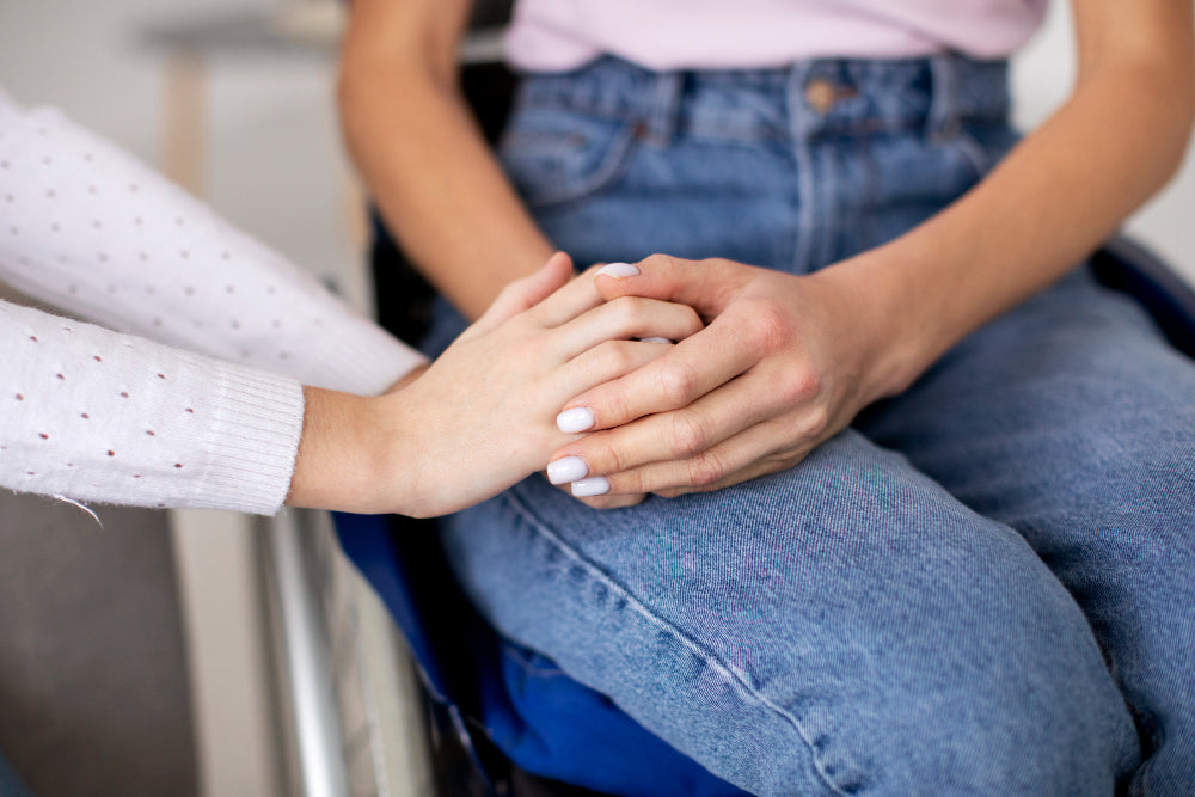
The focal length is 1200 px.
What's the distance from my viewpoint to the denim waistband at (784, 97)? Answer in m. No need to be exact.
~0.75 m.
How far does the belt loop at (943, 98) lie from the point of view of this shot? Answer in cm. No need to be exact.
~76 cm.
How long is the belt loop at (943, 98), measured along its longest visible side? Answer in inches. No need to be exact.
~2 in.
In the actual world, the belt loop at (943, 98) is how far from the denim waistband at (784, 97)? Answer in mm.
~103 mm.
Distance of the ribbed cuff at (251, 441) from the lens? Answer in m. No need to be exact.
~0.57 m.
